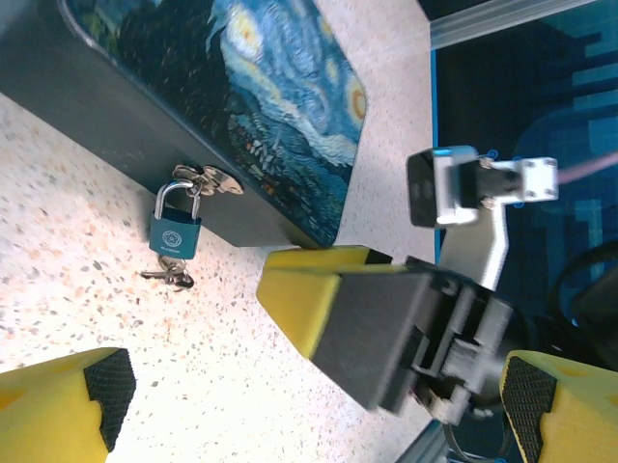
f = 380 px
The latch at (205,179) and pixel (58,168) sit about 68 mm from each other.
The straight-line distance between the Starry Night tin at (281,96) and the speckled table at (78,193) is 109 mm.
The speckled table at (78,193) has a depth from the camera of 178 mm.
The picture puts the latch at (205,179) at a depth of 173 mm.
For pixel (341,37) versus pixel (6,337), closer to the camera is pixel (6,337).
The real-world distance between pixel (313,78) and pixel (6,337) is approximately 192 mm.
